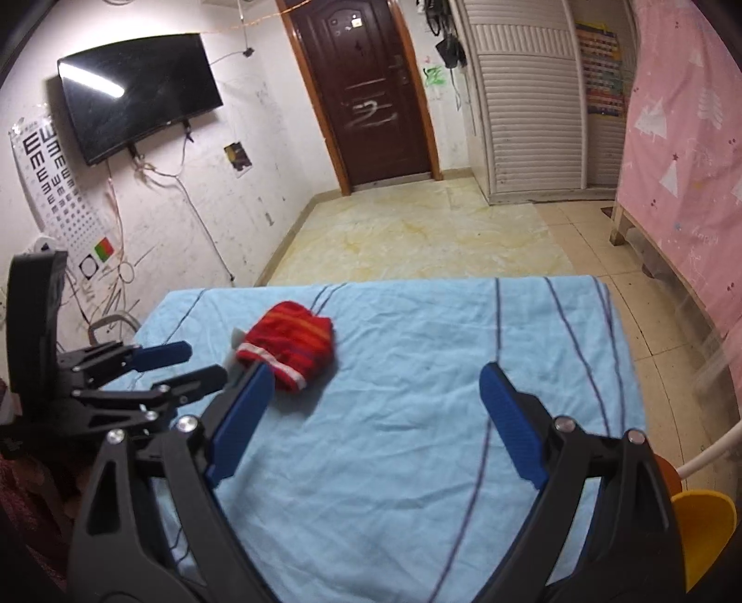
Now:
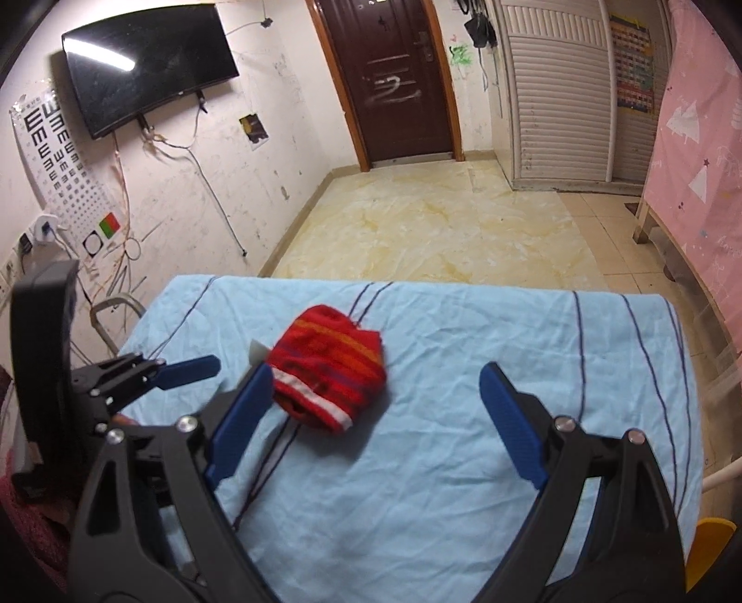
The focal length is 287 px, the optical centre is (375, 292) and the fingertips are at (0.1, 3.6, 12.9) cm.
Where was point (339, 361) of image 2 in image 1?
[298, 339]
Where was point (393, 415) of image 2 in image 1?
[339, 379]
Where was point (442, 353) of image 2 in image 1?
[379, 332]
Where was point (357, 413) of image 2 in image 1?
[311, 377]
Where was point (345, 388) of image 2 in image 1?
[302, 358]
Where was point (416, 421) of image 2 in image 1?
[356, 383]
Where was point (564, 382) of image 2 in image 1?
[480, 348]
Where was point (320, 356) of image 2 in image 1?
[284, 336]
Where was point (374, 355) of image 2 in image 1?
[324, 333]
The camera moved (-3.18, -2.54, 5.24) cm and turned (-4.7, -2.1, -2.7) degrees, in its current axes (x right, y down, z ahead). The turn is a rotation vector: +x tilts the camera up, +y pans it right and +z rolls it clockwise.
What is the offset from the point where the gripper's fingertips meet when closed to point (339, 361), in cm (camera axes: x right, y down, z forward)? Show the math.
Same point in image 1: (298, 339)
Lens distortion: small
Corrected for the turn = (298, 339) rotated by (4.7, 2.1, 2.7) degrees = (308, 311)
Disparity in y = 311 − 361 = -50 px
Pixels from centre = 311 − 292 = 19 px
Depth = (focal length × move down − pixels from centre × move ahead) ÷ disparity = (287 × (-2.54) − 19 × 5.24) ÷ (-50) = (-728.98 − 99.56) ÷ (-50) = -828.54 ÷ (-50) = 16.6 cm
Right of the camera = (x − centre x) × depth ÷ focal length = (339 − 375) × 16.6 ÷ 287 = -2.1 cm
Down from the camera = (y − centre y) × depth ÷ focal length = (361 − 292) × 16.6 ÷ 287 = 4.0 cm
Offset = (right, down, depth) − fingertips = (-2.1, 4.0, 16.6) − (0.1, 3.6, 12.9) = (-2.2, 0.4, 3.7) cm
Between the fingers? no
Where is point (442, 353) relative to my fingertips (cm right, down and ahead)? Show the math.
Same point in image 1: (379, 332)
Lens distortion: small
Corrected for the turn = (379, 332) rotated by (4.7, 2.1, 2.7) degrees = (388, 309)
Disparity in x = 388 − 442 = -54 px
Pixels from centre = 388 − 375 = 13 px
Depth = (focal length × move right − pixels from centre × move ahead) ÷ disparity = (287 × (-3.18) − 13 × 5.24) ÷ (-54) = (-912.66 − 68.12) ÷ (-54) = -980.78 ÷ (-54) = 18.2 cm
Right of the camera ≈ 4.4 cm
Down from the camera ≈ 4.0 cm
Offset = (right, down, depth) − fingertips = (4.4, 4.0, 18.2) − (0.1, 3.6, 12.9) = (4.3, 0.4, 5.3) cm
Between the fingers? no
